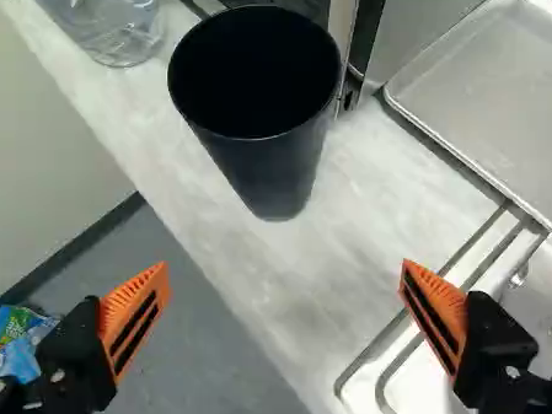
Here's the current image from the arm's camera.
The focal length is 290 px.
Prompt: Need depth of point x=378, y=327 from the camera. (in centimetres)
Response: The camera is 24.2cm from point x=378, y=327.

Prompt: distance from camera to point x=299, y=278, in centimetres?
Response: It's about 26.2cm away.

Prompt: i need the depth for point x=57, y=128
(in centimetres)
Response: Somewhere near 81.7cm.

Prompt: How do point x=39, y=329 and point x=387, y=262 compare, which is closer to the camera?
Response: Should be point x=387, y=262.

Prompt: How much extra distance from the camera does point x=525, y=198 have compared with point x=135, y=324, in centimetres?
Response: My estimate is 11.0cm.

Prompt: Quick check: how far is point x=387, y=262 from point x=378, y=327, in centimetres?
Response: Best guess: 5.6cm.

